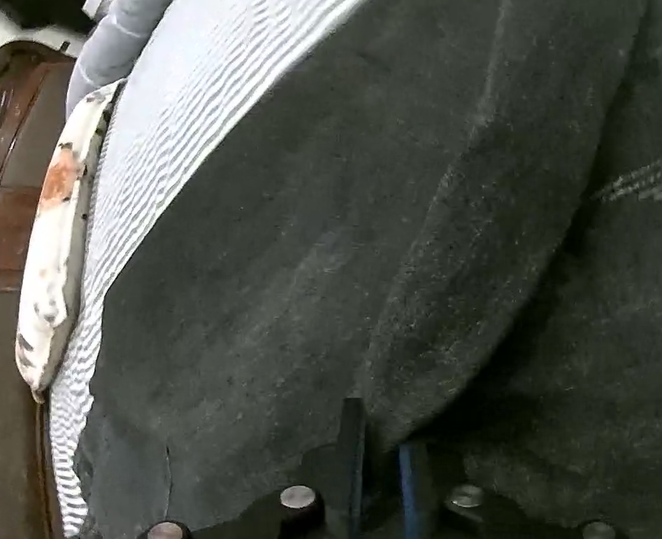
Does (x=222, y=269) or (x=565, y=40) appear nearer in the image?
(x=565, y=40)

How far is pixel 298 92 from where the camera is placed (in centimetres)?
19.6

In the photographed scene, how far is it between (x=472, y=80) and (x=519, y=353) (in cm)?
8.8

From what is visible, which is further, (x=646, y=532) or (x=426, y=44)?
(x=426, y=44)

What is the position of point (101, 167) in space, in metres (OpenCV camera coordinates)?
(-0.483, -0.217, 0.784)

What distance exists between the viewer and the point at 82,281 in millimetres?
657

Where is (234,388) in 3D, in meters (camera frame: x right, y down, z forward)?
(-0.045, 0.053, 0.185)

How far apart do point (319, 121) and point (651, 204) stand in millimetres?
136

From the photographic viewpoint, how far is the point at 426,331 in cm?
10.5

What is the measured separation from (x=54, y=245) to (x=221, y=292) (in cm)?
63.1

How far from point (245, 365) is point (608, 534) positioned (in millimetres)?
156

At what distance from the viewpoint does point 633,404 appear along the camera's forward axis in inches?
3.09

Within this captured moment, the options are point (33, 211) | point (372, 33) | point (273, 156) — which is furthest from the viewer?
point (33, 211)

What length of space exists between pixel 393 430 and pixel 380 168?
9.1cm

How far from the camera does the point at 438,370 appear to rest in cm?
10.3

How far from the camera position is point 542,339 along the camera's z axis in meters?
0.10

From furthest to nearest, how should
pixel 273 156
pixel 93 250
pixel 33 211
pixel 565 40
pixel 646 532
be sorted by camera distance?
1. pixel 33 211
2. pixel 93 250
3. pixel 273 156
4. pixel 565 40
5. pixel 646 532

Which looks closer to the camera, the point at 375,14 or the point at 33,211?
the point at 375,14

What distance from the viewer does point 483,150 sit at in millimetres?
99

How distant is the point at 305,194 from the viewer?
0.18 m

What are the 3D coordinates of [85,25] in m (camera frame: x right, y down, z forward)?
(-1.347, -1.316, 1.746)

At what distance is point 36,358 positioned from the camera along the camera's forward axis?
0.68m

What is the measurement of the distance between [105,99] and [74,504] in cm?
88.5
